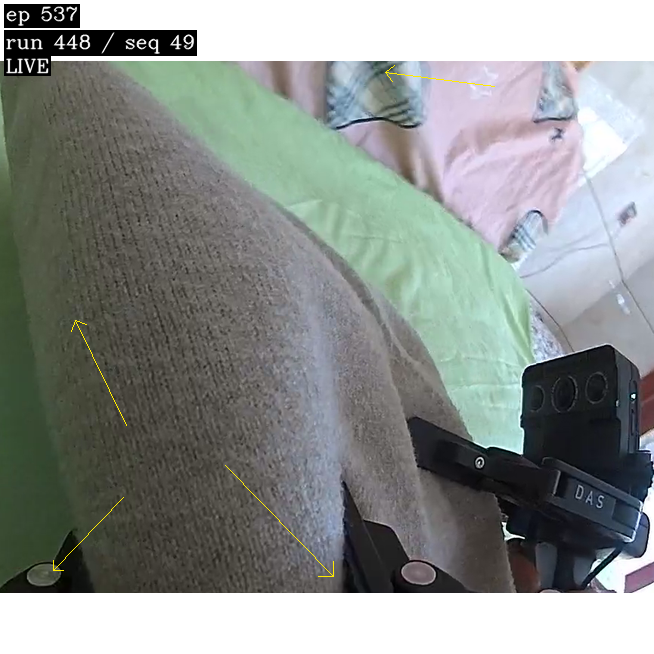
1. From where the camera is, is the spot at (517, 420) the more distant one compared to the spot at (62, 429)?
Yes
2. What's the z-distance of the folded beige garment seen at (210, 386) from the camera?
Its depth is about 7.5 cm.
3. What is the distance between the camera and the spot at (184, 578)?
6.4 cm, roughly.
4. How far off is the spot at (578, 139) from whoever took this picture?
I'd estimate 81.6 cm.
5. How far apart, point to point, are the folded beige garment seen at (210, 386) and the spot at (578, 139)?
approx 100.8 cm
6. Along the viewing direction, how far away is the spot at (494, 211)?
It's 84.0 cm away.
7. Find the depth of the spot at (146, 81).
It's about 34.5 cm away.
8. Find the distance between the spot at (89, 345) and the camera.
Looks like 7.5 cm.
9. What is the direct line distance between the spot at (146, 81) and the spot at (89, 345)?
roughly 36.4 cm
